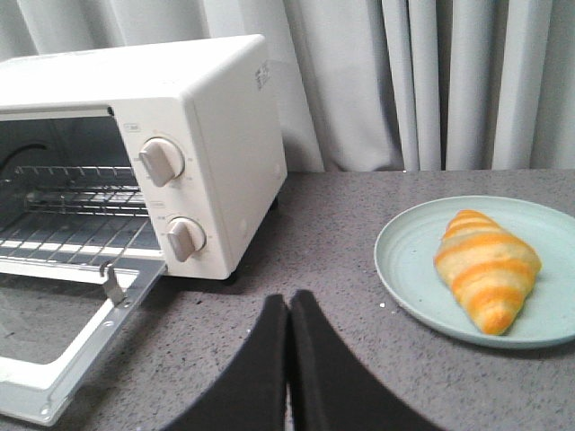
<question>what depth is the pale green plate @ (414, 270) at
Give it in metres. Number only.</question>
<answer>0.420</answer>
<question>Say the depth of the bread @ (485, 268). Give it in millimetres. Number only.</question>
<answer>353</answer>
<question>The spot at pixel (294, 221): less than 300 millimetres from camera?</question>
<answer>no</answer>
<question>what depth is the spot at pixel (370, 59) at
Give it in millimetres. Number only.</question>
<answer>561</answer>
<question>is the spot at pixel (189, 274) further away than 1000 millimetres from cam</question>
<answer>no</answer>
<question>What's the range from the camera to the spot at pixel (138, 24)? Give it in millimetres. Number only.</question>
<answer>593</answer>
